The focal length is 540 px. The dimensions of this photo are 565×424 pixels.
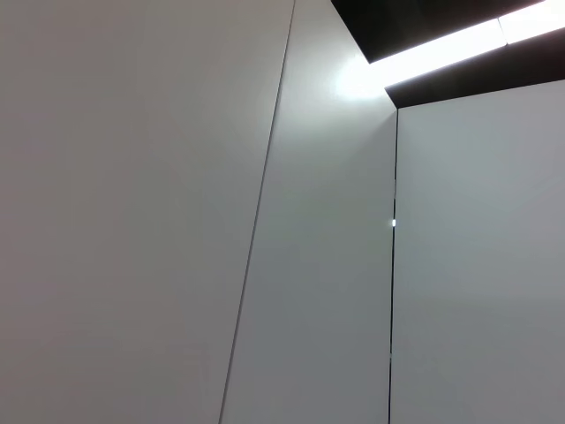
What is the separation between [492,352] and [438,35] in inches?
117.91

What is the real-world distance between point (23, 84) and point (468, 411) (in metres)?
0.715

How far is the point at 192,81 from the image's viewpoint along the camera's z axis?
559 mm

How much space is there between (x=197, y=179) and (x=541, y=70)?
10.754ft

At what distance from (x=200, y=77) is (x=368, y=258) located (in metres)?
0.442

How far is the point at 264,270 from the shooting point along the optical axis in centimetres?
61.5

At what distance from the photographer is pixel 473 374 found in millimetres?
807

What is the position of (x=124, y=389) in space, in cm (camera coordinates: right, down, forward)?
(-11.9, 13.8, 42.6)

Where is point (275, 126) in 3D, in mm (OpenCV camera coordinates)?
(-1, -113, 693)

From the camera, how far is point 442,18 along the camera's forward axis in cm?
330.9

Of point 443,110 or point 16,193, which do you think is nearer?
point 16,193

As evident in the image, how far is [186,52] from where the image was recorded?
56.0 cm

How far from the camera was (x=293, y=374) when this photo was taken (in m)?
0.633

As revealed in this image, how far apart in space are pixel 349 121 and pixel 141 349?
585 millimetres

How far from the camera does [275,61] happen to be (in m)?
0.721

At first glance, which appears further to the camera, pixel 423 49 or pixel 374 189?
pixel 423 49

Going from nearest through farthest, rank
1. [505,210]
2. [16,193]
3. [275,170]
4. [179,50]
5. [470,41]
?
[16,193], [179,50], [275,170], [505,210], [470,41]

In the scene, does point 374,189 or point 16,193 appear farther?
point 374,189

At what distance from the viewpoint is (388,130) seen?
1077 mm

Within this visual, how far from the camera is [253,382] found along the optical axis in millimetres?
566

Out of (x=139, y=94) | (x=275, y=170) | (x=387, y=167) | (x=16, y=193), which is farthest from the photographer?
(x=387, y=167)

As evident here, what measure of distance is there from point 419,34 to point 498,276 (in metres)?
2.950

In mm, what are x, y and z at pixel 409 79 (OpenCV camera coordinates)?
(871, -884, 3557)
